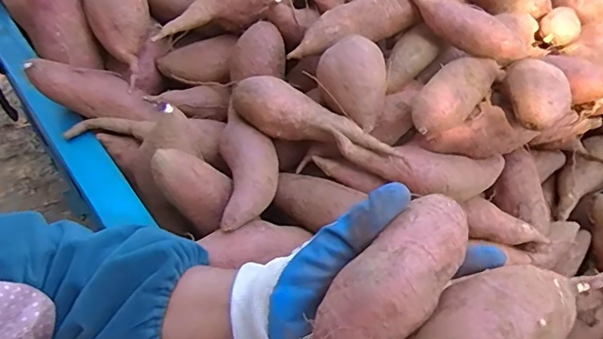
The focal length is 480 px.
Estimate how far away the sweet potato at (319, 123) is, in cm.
44.8
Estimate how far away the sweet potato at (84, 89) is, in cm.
50.8
